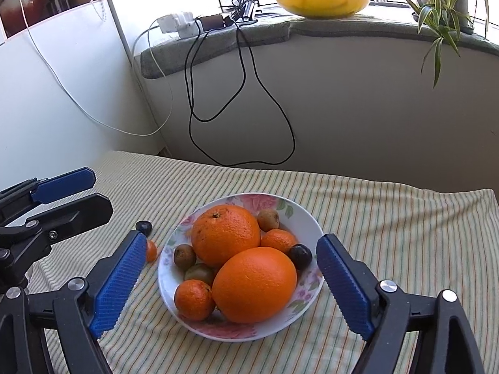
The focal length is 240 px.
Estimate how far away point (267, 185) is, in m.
0.35
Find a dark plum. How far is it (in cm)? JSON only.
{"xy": [300, 256], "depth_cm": 21.2}
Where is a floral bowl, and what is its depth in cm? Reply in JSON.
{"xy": [301, 215], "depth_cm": 25.8}
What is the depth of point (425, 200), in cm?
23.8
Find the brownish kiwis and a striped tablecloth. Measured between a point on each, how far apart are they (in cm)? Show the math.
Brownish kiwis: pixel (185, 255), depth: about 24.3 cm
Striped tablecloth: pixel (386, 221), depth: about 24.1 cm
Difference across the image: about 23.4 cm
Depth difference = 24.3 - 24.1 = 0.2 cm
Distance = sqrt(difference across the image^2 + depth difference^2) = sqrt(23.4^2 + 0.2^2) = 23.4 cm
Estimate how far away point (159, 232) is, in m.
0.33
